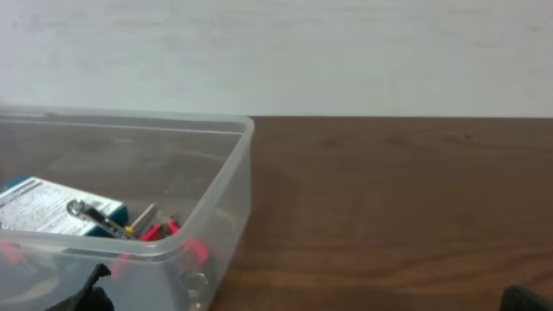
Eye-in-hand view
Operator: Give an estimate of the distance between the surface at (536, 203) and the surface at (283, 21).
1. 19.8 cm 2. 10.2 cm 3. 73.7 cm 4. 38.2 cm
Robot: 4.
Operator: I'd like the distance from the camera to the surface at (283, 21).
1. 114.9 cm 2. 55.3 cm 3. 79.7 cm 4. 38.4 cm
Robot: 2.
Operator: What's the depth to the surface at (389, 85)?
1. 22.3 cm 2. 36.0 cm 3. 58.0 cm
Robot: 3.
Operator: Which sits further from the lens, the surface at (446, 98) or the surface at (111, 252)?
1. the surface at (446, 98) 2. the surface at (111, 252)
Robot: 1.
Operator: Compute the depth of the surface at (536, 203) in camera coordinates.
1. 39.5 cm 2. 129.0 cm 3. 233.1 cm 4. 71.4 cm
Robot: 1.
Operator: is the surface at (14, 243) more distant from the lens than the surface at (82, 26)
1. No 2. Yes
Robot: 1.
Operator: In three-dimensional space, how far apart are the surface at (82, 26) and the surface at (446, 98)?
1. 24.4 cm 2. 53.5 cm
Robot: 2.
